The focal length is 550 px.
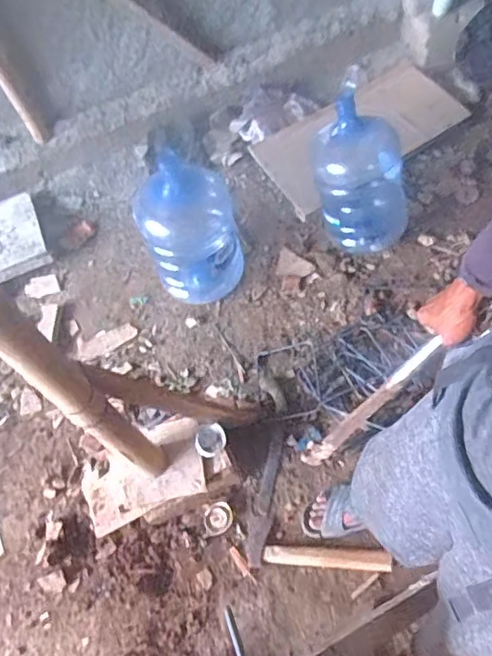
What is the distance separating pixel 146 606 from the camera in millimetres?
1359

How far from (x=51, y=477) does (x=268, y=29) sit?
182.0 centimetres

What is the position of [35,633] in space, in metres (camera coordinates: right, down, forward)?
(-0.511, 0.745, 1.377)

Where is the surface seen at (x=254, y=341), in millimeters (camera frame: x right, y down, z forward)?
(27, 43, 1754)

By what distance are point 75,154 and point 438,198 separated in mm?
1444

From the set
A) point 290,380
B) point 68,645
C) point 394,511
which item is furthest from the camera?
point 290,380

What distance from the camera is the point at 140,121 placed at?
222.7 cm

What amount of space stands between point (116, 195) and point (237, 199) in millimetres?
517

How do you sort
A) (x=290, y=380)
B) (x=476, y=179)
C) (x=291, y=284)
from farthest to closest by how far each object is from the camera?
(x=476, y=179) > (x=291, y=284) > (x=290, y=380)

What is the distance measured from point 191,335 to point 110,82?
1066mm

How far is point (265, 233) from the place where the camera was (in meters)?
2.009

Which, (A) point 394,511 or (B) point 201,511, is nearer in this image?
(A) point 394,511

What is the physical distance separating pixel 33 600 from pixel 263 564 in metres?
0.585

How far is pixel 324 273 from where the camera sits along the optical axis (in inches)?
73.99

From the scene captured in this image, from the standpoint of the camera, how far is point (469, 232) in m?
1.972

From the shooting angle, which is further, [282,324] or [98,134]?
[98,134]

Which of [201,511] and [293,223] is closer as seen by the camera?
[201,511]

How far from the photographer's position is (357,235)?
71.35 inches

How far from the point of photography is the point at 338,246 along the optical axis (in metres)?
1.933

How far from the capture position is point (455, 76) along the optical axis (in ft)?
7.522

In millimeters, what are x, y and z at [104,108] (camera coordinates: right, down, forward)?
(-550, -855, 2190)

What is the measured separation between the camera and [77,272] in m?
2.094

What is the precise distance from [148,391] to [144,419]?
0.091m
